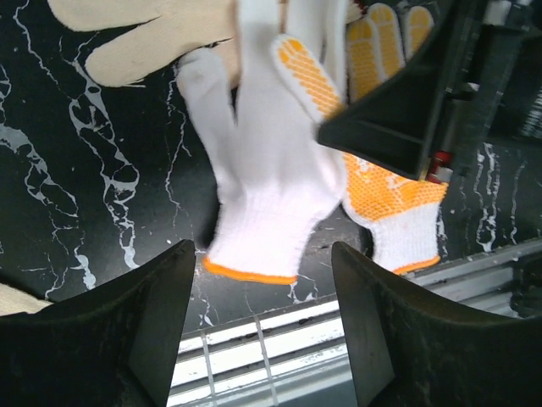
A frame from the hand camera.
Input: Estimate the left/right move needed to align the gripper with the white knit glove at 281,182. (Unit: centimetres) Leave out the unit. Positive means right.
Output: +1.2
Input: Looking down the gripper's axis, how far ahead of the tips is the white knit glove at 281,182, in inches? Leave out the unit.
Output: 3.5
